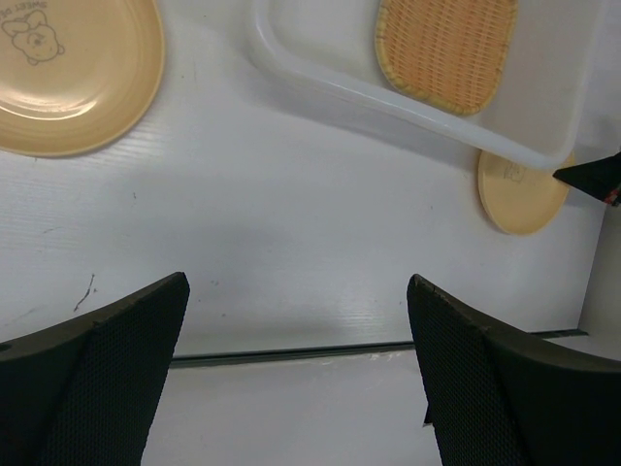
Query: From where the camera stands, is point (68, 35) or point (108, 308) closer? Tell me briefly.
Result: The nearer to the camera, of point (68, 35) and point (108, 308), is point (108, 308).
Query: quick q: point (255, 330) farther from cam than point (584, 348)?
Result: No.
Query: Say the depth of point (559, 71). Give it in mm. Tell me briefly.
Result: From the lens, point (559, 71) is about 452 millimeters away.
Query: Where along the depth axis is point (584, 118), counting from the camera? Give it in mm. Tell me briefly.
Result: Point (584, 118) is at a depth of 640 millimeters.
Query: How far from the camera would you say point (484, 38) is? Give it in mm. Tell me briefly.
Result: Relative to the camera, point (484, 38) sits at a depth of 490 millimeters.
